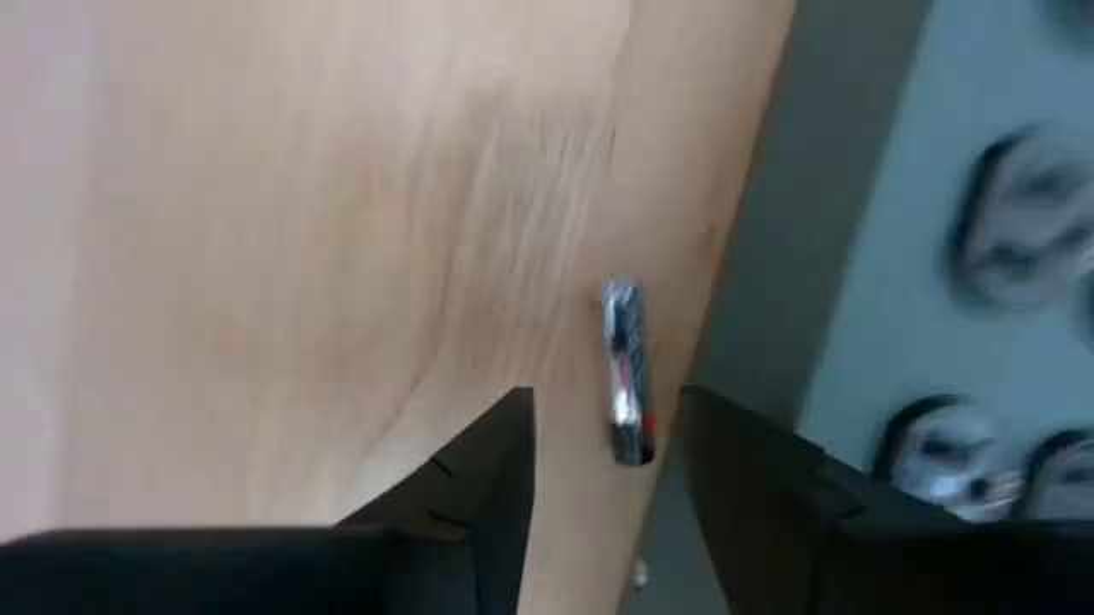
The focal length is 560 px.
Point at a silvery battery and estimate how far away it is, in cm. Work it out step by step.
Pixel: (628, 374)
Opposite edges: (620, 280), (635, 465)
Size in pixels = sqrt((635 - 620)^2 + (465 - 280)^2) = 186 px
Real size ≈ 4.3 cm
Distance from the camera = focal length * real size / size in pixels = 560 * 4.3 / 186 = 12.9 cm
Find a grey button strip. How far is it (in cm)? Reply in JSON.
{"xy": [855, 257], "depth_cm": 9.1}
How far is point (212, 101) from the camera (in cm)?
9.9
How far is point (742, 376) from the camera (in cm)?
11.0
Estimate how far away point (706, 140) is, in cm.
12.3
